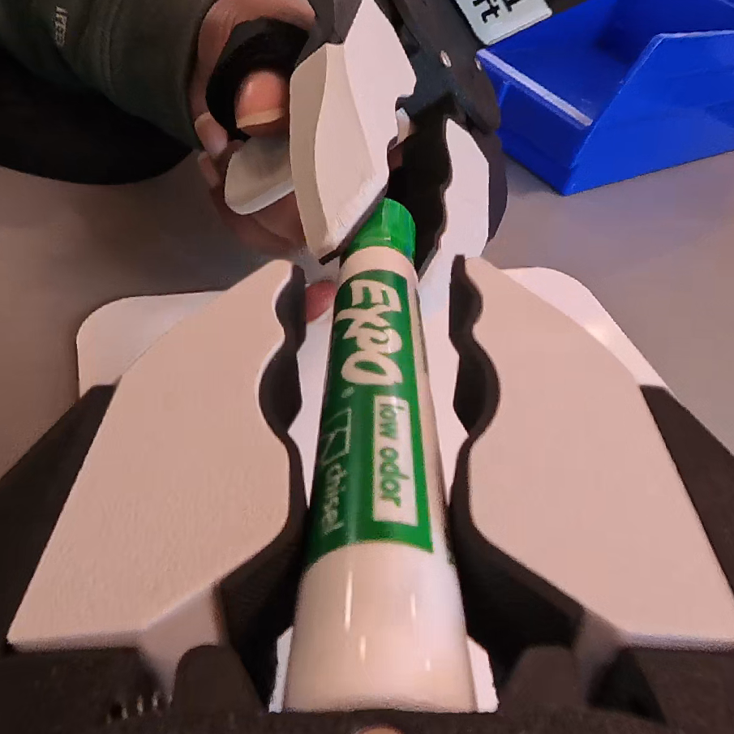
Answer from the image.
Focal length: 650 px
- Which one is closer to the lens, pixel <92, 119> or pixel <55, 616>, in this image?
(A) pixel <92, 119> (B) pixel <55, 616>
- B
- Need to know the nearer one: pixel <121, 351> or pixel <204, 198>.
(A) pixel <121, 351> (B) pixel <204, 198>
- A
- Can you tell how far pixel <117, 571> is from the camera?
(A) 14.7 cm (B) 7.1 cm (C) 30.4 cm
- B
- camera to pixel <74, 594> distance pls
(A) 6.9 cm (B) 3.5 cm (C) 1.8 cm
- A
